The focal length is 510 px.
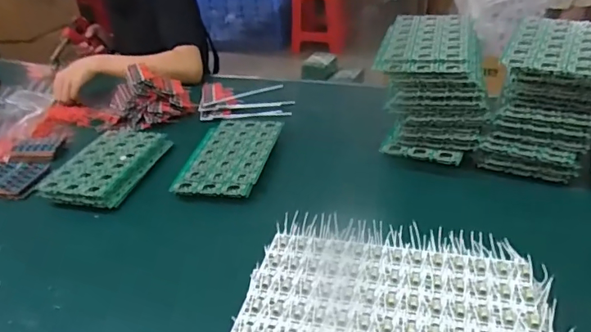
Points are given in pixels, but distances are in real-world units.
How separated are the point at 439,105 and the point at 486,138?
8.7cm

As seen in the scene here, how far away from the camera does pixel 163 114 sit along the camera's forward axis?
3.313ft

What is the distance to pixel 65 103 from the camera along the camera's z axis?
1090mm

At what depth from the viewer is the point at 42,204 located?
78.9 cm

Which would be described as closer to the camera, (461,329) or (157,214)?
(461,329)

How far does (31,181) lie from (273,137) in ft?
1.362

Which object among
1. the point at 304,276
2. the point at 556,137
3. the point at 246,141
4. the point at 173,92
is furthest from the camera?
the point at 173,92

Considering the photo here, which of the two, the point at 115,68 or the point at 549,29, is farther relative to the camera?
the point at 115,68

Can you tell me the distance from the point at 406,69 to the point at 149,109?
0.522m

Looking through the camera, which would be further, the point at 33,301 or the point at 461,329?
the point at 33,301

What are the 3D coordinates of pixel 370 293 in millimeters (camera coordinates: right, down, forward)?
(78, 133, 529)

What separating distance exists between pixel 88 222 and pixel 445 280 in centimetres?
51.8

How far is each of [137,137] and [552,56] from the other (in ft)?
2.188

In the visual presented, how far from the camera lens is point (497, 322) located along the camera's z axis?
1.606 ft

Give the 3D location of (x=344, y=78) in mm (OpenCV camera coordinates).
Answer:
(214, -384, 2237)

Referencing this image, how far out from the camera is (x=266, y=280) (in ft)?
1.826

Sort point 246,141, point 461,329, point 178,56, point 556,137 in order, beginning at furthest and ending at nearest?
point 178,56 > point 246,141 > point 556,137 > point 461,329

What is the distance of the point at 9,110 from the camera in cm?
99.5

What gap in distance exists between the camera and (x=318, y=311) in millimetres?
513

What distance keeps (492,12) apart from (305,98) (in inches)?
52.50

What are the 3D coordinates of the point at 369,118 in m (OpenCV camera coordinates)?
(0.148, -0.096, 1.016)

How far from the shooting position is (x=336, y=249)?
1.955 ft

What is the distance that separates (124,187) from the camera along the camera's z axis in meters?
0.799
